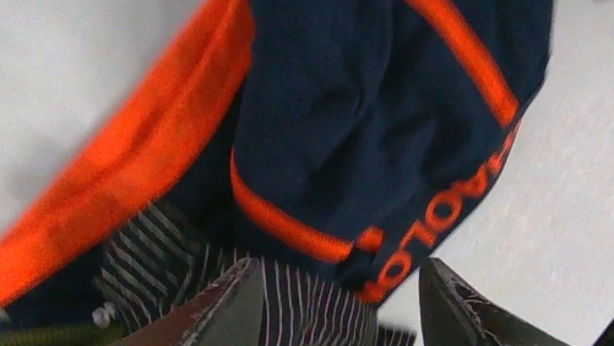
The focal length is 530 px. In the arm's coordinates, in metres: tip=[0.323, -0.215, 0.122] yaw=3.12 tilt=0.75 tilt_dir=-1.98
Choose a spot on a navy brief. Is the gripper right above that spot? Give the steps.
Navy brief: pixel (373, 93)
Going straight down, the gripper lands at: (281, 219)
Offset right in the picture: about 0.039 m
Offset up in the picture: about 0.050 m
Picture right, in the arm's axes = (cos(yaw), sin(yaw)) = (cos(3.12), sin(3.12)) = (-1.000, 0.022)
Picture up, in the arm's axes = (-sin(yaw), cos(yaw)) = (-0.022, -1.000)
Move = offset right * picture right + offset up * picture up = 0.039 * (-1.000, 0.022) + 0.050 * (-0.022, -1.000) = (-0.040, -0.049) m
Goal = tip + move = (0.323, -0.215) + (-0.040, -0.049) = (0.283, -0.264) m
Length of the move = sqrt((-0.040)^2 + (-0.049)^2) = 0.063 m
Lined up (within 0.02 m)? 0.063 >= 0.02, so no
